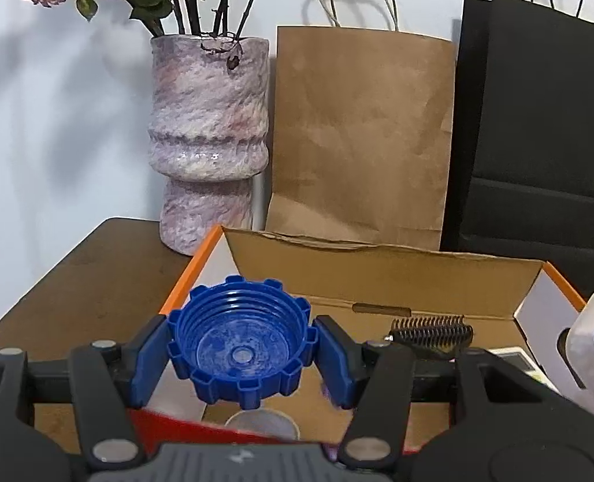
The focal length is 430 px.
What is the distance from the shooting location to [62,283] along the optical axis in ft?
1.28

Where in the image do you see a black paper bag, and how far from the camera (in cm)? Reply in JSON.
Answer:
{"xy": [546, 146], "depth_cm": 40.9}

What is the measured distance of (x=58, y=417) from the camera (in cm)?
24.1

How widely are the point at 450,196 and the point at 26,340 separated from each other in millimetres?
461

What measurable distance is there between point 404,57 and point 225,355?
399mm

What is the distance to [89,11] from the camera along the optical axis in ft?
1.08

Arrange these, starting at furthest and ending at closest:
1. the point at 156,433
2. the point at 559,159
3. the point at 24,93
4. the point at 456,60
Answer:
the point at 24,93, the point at 456,60, the point at 559,159, the point at 156,433

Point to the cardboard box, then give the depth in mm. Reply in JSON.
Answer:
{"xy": [383, 279], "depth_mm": 401}

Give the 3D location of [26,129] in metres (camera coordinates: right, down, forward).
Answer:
(-0.400, -0.166, 0.536)

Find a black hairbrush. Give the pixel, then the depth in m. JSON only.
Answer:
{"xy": [429, 329], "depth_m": 0.354}

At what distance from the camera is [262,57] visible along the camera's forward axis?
413 mm

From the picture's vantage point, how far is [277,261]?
1.310 ft

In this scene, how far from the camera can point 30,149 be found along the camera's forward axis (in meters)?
0.55

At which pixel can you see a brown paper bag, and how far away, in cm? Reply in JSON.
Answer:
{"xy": [361, 146], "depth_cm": 46.3}

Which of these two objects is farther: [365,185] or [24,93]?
[24,93]

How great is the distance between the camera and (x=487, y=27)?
377 millimetres

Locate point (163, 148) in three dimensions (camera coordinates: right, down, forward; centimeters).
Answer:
(-13.5, -9.5, 41.8)

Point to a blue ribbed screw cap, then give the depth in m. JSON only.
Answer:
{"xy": [240, 347], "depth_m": 0.144}

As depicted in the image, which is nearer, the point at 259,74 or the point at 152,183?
the point at 259,74

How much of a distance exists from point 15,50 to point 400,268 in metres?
0.59

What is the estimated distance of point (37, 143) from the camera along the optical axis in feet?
1.79

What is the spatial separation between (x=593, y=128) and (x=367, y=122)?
0.892ft
